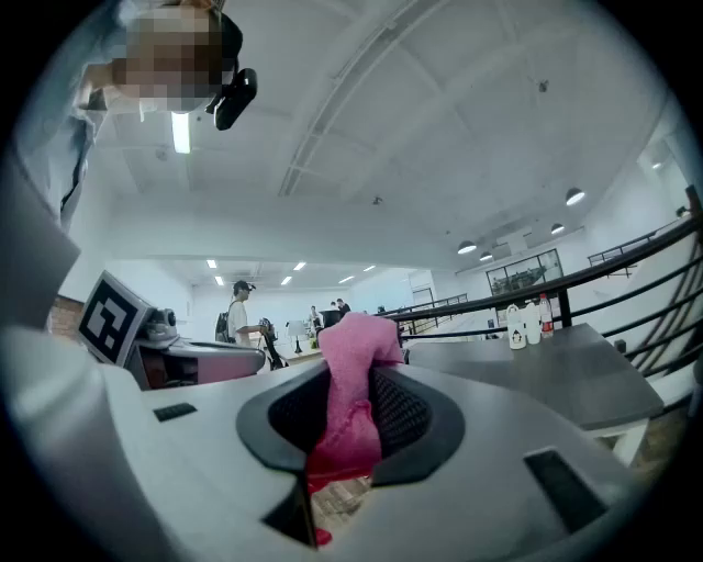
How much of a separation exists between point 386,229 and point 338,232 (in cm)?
139.9

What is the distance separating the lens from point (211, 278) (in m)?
5.222

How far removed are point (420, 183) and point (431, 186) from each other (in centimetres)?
30.3

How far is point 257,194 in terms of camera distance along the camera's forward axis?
251.2 centimetres

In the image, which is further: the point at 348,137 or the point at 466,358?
the point at 348,137

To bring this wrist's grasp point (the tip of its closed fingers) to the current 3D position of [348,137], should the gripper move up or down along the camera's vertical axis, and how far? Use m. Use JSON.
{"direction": "up", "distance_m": 2.153}

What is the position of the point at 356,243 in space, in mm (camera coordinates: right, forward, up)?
(61, 3524, 729)

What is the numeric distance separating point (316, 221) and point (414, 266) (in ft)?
9.787

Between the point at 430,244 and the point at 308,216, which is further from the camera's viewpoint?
the point at 430,244

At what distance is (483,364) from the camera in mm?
593

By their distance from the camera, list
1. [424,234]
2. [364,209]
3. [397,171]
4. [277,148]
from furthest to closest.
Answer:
[424,234], [364,209], [397,171], [277,148]

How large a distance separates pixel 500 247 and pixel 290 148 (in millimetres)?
6977

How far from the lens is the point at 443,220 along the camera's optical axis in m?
4.568

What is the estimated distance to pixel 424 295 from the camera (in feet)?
18.061

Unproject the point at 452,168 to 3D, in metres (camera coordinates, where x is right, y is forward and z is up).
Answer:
(2.019, 2.752, 2.229)

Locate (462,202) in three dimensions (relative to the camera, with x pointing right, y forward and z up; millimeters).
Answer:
(2951, 3785, 2011)

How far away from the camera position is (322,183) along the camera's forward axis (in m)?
2.892

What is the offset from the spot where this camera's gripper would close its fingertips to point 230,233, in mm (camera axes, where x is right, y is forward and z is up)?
(-1914, 2082, 733)

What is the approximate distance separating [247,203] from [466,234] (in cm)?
676.0

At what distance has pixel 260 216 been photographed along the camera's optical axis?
2.500 metres

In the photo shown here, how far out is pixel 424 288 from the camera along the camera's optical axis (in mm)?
5521

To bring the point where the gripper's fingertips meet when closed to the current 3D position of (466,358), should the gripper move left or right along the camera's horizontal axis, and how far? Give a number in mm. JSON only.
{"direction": "right", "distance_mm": 607}

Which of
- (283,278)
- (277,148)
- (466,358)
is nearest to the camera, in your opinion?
(466,358)

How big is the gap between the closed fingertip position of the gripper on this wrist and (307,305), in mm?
6754

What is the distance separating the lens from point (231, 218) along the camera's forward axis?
2224 mm

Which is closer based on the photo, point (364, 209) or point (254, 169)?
point (254, 169)

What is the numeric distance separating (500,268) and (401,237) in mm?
4737
